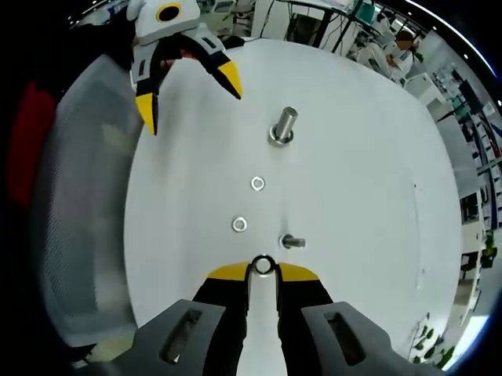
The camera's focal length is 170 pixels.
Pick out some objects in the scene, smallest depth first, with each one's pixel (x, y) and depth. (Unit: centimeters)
large silver metal bolt: [288, 241]; 19.0 cm
large silver metal bolt: [281, 134]; 22.0 cm

